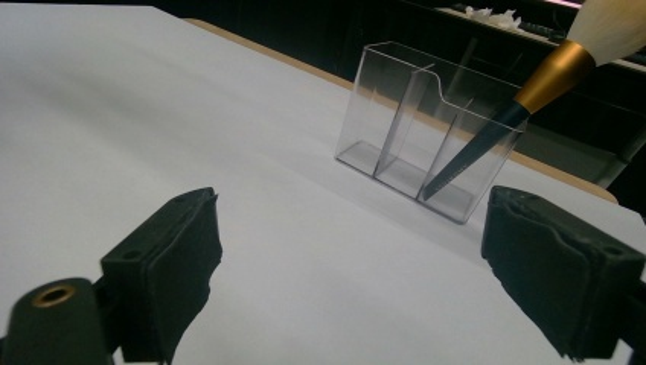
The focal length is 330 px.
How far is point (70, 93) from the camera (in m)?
0.296
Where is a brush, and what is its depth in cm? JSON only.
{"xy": [607, 34], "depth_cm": 19.9}
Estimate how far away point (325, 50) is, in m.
1.573
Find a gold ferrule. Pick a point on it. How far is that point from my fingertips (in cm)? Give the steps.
Where the fingertips would meet: pixel (348, 201), depth ≈ 11.2 cm
Gold ferrule: pixel (569, 64), depth ≈ 21.4 cm
Ahead = object depth - fingertip depth = 21.4 - 11.2 = 10.2 cm
Right of the fingertips ≈ 15.2 cm
Down from the fingertips ≈ -8.3 cm
Total distance = √(ahead² + right² + down²) = √(10.2² + 15.2² + (-8.3)²) = 20.1 cm
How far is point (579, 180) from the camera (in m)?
0.445
